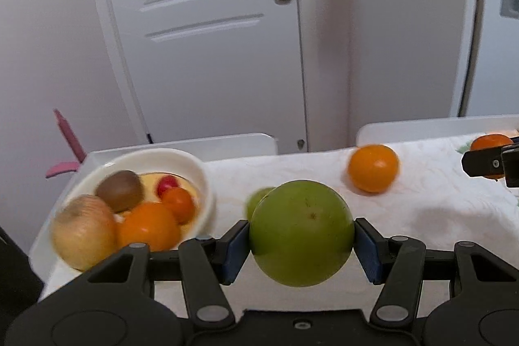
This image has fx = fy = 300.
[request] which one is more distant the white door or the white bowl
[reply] The white door.
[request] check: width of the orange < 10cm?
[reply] Yes.
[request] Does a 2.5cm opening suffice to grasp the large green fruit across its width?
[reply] No.
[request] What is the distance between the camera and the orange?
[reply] About 31.0cm.
